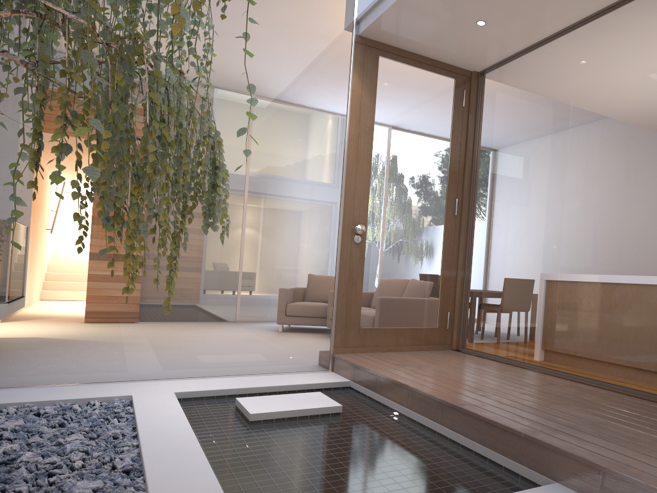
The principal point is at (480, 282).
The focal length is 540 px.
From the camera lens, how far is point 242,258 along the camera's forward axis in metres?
3.77

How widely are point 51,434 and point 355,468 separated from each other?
140cm

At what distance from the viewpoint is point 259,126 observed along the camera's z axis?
3.79 metres

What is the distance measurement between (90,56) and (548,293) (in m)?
3.11

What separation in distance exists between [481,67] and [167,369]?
11.0 ft

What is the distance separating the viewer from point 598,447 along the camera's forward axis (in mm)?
2091

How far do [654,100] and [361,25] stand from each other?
91.9 inches

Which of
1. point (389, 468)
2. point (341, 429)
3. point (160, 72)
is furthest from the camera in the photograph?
point (341, 429)

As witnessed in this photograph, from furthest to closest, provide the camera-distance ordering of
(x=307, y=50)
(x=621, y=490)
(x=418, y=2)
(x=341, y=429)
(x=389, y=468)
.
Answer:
(x=307, y=50) > (x=418, y=2) > (x=341, y=429) > (x=389, y=468) > (x=621, y=490)

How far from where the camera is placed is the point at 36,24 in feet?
4.51

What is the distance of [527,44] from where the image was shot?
4.17 m

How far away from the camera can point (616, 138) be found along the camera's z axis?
3419 mm

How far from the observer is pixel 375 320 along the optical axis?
4.36 meters

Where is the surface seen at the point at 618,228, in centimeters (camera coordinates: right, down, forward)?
(86, -34, 336)

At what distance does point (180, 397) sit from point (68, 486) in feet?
4.71

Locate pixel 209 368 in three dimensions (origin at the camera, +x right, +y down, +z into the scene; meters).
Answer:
(-1.84, 0.58, 3.68)

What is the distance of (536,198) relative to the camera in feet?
13.2

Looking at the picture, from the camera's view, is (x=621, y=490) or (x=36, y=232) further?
(x=36, y=232)

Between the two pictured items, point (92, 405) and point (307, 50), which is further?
point (307, 50)

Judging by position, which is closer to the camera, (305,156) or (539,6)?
(539,6)

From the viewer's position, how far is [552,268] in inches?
151

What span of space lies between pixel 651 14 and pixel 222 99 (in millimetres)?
2825

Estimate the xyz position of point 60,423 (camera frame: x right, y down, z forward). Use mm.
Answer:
(-1998, 675, 2585)
